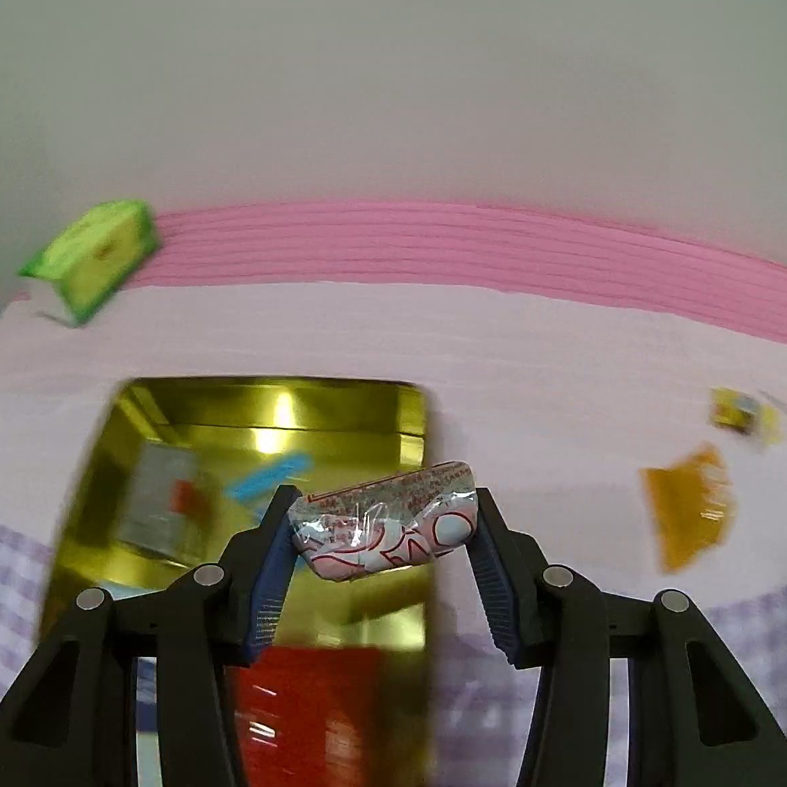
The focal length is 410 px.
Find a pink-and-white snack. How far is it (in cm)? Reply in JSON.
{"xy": [407, 519], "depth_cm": 10.1}
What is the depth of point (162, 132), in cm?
34.9
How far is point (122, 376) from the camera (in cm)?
27.2
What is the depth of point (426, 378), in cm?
26.4
